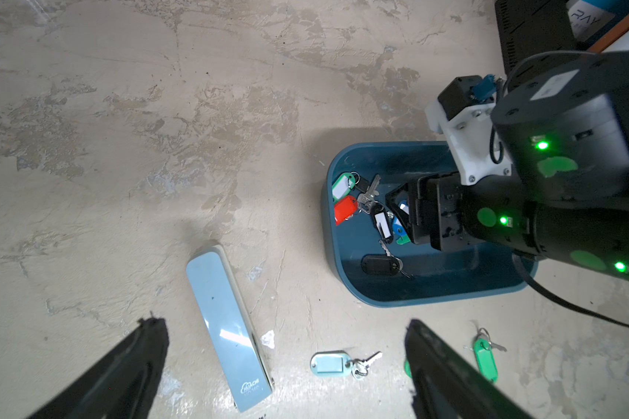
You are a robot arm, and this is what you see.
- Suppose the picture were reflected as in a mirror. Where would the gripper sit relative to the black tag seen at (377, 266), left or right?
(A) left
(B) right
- (B)
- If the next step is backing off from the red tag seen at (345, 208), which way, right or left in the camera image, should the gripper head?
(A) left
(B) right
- (A)
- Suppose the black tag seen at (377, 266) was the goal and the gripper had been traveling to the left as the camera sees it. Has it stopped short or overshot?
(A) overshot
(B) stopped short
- (A)
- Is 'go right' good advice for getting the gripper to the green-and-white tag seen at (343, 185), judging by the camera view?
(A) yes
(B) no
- (A)
